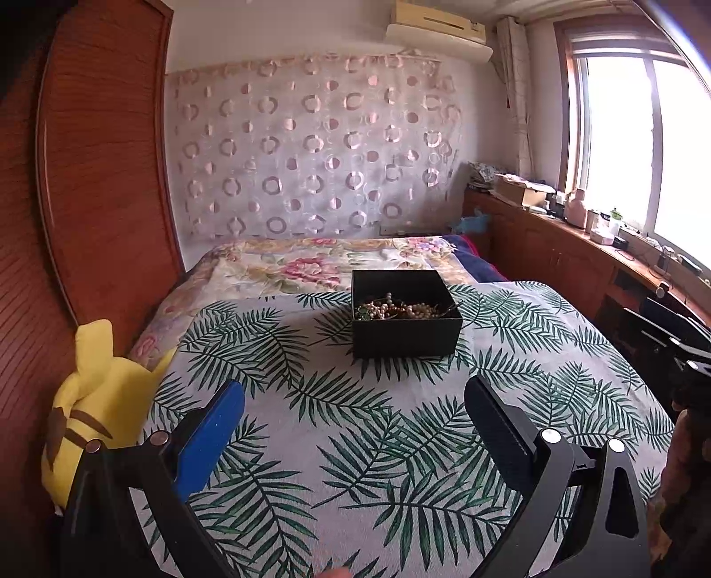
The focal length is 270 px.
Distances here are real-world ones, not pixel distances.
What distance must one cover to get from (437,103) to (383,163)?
722 millimetres

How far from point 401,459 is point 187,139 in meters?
2.38

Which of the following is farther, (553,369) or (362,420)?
(553,369)

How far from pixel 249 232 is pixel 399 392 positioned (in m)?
2.11

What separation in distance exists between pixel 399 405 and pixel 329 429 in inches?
3.04

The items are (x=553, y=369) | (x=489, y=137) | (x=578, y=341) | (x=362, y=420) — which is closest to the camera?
(x=362, y=420)

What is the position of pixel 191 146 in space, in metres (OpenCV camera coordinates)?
(-1.284, -1.229, 1.596)

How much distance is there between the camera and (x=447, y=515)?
163 millimetres

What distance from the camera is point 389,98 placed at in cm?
166.1

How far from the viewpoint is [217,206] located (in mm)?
1904

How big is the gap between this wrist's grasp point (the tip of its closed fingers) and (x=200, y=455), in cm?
8.1

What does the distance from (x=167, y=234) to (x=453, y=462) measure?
1.37 m

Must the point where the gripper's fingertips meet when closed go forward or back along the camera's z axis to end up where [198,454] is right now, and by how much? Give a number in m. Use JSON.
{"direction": "back", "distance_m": 0.063}

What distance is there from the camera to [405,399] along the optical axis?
273 mm

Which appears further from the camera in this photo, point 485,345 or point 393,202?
point 393,202

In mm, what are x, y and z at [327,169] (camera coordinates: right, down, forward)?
(-214, -1030, 1922)

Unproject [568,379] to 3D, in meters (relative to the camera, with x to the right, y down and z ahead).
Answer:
(0.285, 0.102, 0.273)

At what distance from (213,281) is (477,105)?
241.7 centimetres

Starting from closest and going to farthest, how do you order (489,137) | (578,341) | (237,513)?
(237,513) < (578,341) < (489,137)

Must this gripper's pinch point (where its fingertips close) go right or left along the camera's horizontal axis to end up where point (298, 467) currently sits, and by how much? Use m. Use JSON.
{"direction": "left", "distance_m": 0.050}

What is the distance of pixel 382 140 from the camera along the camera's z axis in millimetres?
1851

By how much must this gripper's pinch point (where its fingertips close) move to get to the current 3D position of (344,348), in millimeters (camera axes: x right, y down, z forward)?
(-13, 24, 215)

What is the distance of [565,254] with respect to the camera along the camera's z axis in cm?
118.8

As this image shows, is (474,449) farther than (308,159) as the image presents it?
No

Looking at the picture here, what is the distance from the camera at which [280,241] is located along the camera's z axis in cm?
147.1

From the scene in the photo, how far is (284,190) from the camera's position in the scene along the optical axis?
6.389 ft

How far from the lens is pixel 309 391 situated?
0.28m
